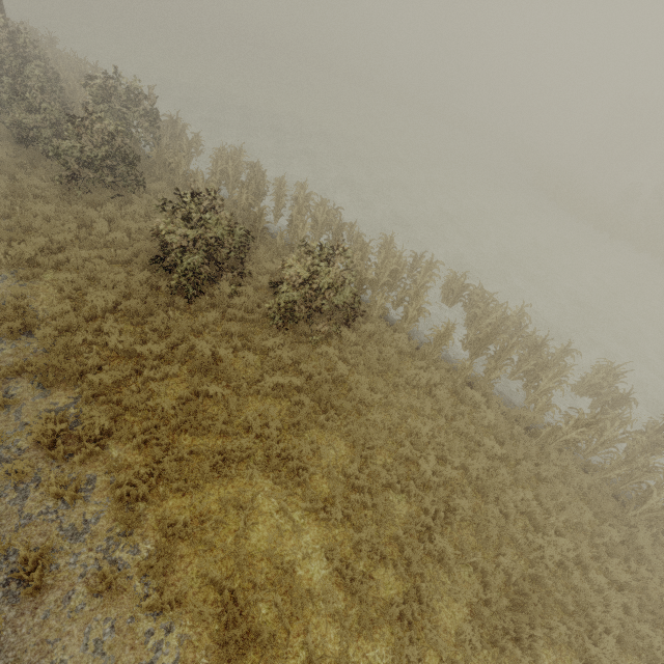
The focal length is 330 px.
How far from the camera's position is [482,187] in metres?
32.6

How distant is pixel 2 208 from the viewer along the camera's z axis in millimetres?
10445

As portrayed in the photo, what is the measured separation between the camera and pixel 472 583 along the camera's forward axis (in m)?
6.69

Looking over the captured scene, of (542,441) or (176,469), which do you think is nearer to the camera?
(176,469)

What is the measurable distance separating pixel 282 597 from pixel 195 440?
3434 millimetres

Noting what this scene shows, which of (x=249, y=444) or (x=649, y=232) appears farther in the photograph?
(x=649, y=232)

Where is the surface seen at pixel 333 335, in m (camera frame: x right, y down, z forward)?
(0.05, 0.11, 10.50)

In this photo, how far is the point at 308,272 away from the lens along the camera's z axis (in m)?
9.23

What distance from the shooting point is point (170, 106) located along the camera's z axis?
24.3 metres

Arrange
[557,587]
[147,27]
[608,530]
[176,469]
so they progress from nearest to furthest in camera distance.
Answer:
[176,469] → [557,587] → [608,530] → [147,27]

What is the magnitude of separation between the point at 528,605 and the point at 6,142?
70.8 feet

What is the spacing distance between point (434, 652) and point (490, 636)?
1.12 meters

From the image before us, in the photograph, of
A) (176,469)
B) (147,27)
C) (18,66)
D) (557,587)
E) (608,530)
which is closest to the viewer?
(176,469)

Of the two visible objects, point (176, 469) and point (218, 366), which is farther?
point (218, 366)

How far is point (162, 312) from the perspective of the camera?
8.92 meters

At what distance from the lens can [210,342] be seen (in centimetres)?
902

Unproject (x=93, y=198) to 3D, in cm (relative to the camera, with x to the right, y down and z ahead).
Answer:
(-850, -476, 1185)

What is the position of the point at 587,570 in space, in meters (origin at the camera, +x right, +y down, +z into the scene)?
(5.67, 5.28, 7.36)

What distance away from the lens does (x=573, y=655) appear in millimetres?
6270

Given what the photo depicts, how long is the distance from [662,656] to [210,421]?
10.1 meters

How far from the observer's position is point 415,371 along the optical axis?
9.85 m
